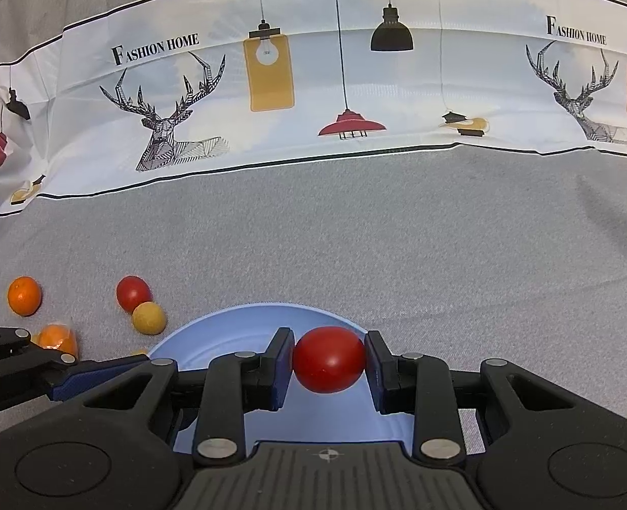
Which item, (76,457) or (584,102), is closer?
(76,457)

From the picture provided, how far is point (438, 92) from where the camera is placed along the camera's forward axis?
481mm

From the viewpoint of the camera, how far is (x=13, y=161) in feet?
1.45

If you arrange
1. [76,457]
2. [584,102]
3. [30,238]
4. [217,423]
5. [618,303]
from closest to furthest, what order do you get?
[76,457] → [217,423] → [618,303] → [30,238] → [584,102]

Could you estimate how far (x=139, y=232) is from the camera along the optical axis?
0.37 metres

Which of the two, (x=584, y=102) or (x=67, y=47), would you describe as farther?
(x=584, y=102)

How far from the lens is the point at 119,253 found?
13.80 inches

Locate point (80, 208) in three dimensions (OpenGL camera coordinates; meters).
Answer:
(-0.287, 0.056, -0.403)

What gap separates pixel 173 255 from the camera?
34.4 centimetres

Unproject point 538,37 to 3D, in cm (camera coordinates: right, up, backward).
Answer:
(32.7, 31.9, -41.9)

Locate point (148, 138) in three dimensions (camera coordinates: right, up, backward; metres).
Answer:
(-0.236, 0.164, -0.489)

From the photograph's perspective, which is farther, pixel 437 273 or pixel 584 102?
pixel 584 102

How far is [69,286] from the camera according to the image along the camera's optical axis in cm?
32.6

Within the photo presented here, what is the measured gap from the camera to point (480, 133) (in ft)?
1.34

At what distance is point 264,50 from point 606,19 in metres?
0.55

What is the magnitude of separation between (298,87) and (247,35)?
4.09 inches

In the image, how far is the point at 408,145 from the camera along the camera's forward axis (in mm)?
417

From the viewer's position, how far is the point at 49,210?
404mm

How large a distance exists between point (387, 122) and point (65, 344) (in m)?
0.43

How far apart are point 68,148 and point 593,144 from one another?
2.610ft

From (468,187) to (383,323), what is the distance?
0.18m

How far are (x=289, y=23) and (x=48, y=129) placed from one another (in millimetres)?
418

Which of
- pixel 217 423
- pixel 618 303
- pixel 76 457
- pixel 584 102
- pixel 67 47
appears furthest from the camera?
pixel 584 102
